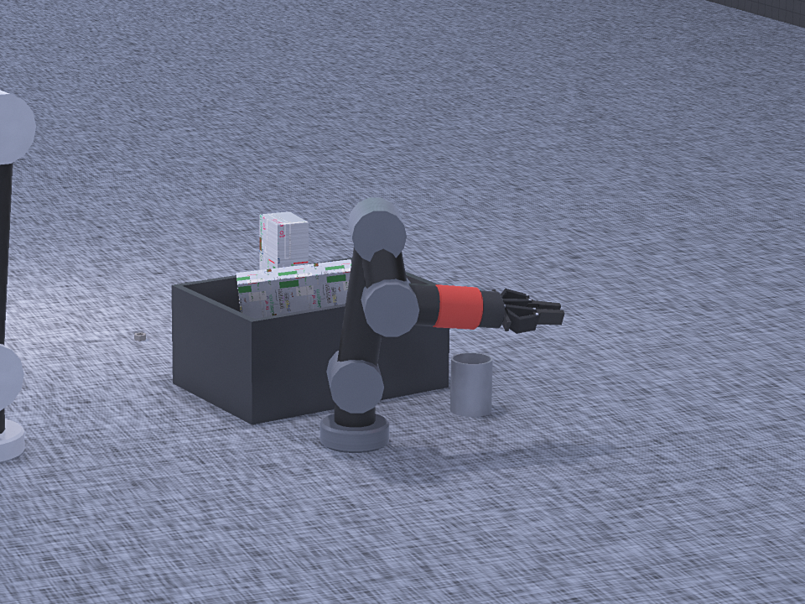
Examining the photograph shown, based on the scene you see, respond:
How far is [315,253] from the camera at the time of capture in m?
4.97

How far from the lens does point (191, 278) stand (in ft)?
15.67

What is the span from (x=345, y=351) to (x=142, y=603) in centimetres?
70.2

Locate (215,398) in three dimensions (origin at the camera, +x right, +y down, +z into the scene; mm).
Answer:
(-304, 157, 3997)

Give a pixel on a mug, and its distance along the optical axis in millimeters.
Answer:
[471, 384], 3946 millimeters

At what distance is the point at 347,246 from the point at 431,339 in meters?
0.99

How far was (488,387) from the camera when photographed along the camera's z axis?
12.996ft

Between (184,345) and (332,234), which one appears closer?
(184,345)

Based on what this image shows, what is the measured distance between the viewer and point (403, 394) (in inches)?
159.95

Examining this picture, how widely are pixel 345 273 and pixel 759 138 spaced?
2.37m

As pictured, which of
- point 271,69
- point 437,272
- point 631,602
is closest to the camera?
point 631,602

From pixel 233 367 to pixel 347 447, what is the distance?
26.9 centimetres

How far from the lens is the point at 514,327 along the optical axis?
3749 millimetres

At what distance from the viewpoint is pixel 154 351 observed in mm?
4291

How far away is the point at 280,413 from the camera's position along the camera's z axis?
12.903 feet

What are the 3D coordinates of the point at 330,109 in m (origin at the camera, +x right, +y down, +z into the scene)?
(-0.187, -0.503, 6.445)

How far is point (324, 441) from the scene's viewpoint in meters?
3.80

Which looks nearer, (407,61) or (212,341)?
(212,341)
